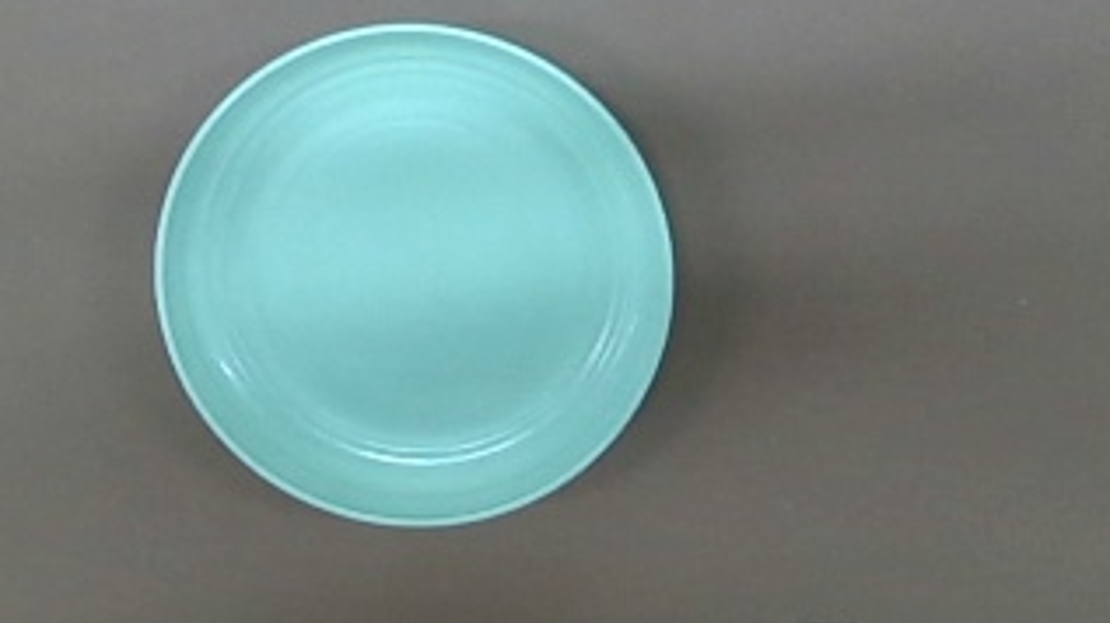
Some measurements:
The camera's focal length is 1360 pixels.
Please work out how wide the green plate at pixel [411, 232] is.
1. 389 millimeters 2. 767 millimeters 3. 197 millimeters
3. 197 millimeters
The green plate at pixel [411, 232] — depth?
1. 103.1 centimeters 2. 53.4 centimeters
2. 53.4 centimeters
